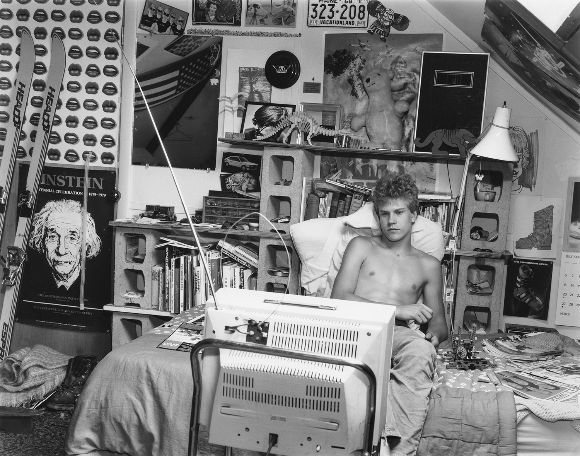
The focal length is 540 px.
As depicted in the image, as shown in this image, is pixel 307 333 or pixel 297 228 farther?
pixel 297 228

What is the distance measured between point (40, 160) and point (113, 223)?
0.62 m

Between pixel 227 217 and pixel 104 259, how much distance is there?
88 centimetres

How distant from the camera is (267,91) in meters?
3.18

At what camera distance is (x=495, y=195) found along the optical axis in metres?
2.86

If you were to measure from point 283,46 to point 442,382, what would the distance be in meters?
2.07

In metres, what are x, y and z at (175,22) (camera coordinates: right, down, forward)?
(-0.68, -1.23, 3.24)

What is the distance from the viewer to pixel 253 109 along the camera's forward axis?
3.14 m

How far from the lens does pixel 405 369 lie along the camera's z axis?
6.25ft

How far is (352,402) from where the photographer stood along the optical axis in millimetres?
1160

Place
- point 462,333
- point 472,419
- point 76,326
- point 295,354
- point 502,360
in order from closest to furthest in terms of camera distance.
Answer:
point 295,354 → point 472,419 → point 502,360 → point 462,333 → point 76,326

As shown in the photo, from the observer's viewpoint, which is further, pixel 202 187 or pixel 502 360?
pixel 202 187

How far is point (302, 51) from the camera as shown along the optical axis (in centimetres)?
313

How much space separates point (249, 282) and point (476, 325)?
1.26 meters

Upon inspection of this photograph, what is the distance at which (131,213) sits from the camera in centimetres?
341

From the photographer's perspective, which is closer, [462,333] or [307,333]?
[307,333]

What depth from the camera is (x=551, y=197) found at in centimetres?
295

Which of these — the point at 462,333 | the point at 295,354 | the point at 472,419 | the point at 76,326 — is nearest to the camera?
the point at 295,354

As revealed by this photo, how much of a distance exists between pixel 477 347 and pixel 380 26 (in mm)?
1786

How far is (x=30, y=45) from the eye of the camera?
3215mm

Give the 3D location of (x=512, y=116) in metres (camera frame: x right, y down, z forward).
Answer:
(1.21, -0.60, 2.94)

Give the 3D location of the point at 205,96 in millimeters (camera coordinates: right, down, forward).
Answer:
(-501, -783, 3232)

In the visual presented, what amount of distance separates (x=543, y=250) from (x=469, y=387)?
4.27 feet
